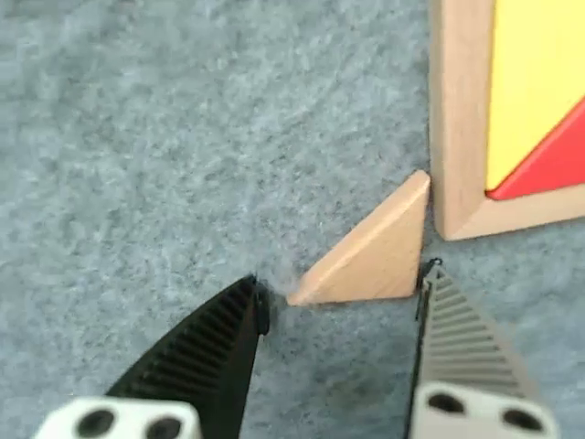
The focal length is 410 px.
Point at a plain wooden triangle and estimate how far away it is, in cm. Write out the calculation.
Position in the image: (372, 264)
Edge pixels: (351, 231), (409, 294)
Size in the image = sqrt((409 - 351)**2 + (294 - 231)**2) = 86 px
Actual size ~ 2.4 cm
Depth = focal length * actual size / size in the image = 410 * 2.4 / 86 = 11.4 cm
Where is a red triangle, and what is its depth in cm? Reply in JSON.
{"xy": [553, 166], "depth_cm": 9.4}
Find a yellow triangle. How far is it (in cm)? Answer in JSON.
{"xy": [539, 34], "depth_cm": 8.2}
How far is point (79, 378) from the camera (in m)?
0.13
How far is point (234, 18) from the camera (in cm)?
8.9
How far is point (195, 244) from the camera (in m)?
0.11
